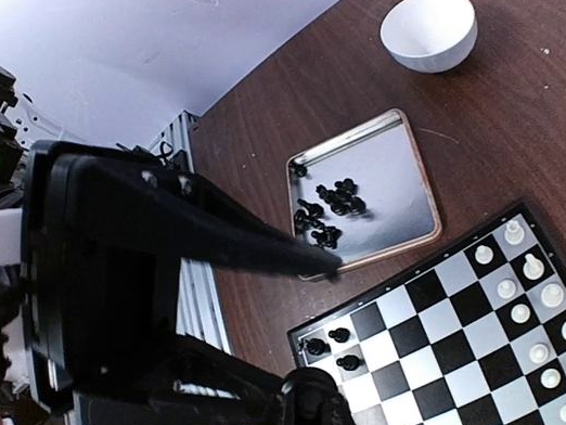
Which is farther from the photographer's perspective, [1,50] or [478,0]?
[1,50]

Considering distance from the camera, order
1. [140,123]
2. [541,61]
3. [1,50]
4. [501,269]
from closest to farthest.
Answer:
[501,269]
[541,61]
[1,50]
[140,123]

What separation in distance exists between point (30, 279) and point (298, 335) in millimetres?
316

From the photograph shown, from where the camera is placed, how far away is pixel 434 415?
0.872ft

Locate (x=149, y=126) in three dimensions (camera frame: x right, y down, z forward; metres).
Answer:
(-0.300, -0.191, 0.772)

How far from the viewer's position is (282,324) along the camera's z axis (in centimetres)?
41.6

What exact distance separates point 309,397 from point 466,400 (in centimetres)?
24.9

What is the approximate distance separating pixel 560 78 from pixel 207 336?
21.45 inches

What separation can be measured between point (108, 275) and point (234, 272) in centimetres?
38.6

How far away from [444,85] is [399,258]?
0.713 ft

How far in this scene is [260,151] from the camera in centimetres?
55.2

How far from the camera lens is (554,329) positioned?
0.23 meters

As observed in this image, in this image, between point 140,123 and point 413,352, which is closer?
point 413,352

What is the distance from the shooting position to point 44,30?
1.751 feet

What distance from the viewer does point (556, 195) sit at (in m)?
0.28

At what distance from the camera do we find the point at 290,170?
480 millimetres

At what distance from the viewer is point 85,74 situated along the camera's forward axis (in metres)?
0.63

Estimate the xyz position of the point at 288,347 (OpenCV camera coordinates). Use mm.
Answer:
(6, 153, 400)

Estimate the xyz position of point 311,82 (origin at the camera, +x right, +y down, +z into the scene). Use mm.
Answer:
(43, -198, 540)

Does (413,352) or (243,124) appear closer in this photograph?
(413,352)

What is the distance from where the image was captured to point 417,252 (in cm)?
34.9

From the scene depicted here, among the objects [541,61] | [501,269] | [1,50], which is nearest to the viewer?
[501,269]

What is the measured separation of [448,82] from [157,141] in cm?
61.7
